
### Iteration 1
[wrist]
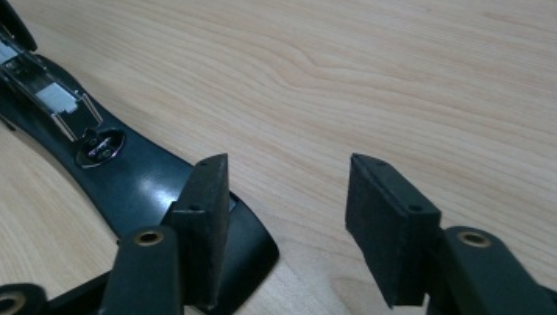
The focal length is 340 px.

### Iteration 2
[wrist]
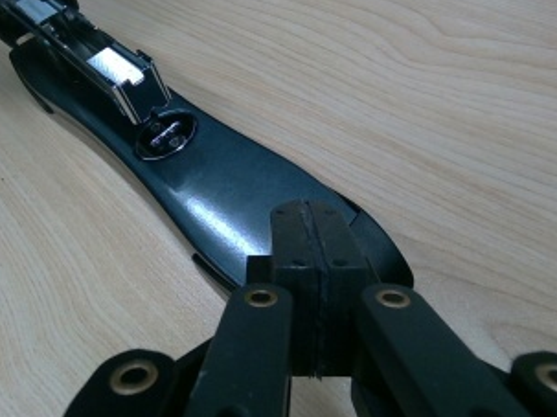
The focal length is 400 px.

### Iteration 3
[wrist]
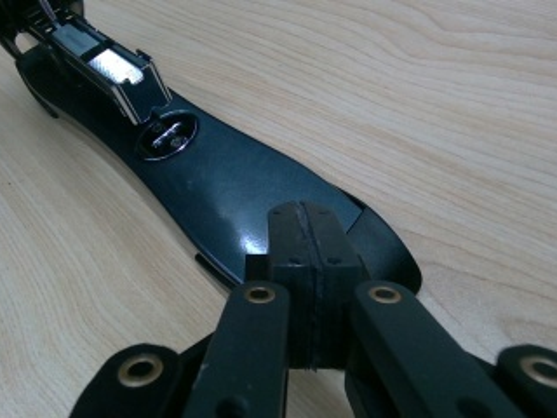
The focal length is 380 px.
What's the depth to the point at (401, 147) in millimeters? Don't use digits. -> One hundred fifty millimetres.
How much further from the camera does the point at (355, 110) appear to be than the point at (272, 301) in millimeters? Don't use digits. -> One hundred millimetres.
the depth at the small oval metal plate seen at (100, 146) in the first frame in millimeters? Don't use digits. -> One hundred seventy-three millimetres.
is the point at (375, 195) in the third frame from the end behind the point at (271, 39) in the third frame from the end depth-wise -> No.
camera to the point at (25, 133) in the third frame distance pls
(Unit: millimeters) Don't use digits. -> One hundred ninety-eight millimetres.
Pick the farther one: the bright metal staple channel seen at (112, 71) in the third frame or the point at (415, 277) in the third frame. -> The bright metal staple channel seen at (112, 71) in the third frame.
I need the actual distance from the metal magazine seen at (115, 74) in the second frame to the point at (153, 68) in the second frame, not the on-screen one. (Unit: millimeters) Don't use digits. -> Fifteen millimetres.
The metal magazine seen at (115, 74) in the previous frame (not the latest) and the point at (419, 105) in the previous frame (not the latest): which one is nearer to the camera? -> The metal magazine seen at (115, 74) in the previous frame (not the latest).
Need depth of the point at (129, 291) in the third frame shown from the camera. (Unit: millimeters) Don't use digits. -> One hundred thirty-four millimetres.
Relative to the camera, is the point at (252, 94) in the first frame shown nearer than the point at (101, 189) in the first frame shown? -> No.
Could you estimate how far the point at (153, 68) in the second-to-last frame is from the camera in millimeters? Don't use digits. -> One hundred forty millimetres.
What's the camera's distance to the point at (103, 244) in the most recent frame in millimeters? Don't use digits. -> One hundred forty-eight millimetres.
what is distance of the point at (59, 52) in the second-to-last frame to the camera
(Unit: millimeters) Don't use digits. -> One hundred sixty-seven millimetres.
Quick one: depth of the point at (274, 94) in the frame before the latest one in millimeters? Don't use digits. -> One hundred eighty-nine millimetres.
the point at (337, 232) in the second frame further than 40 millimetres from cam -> Yes.
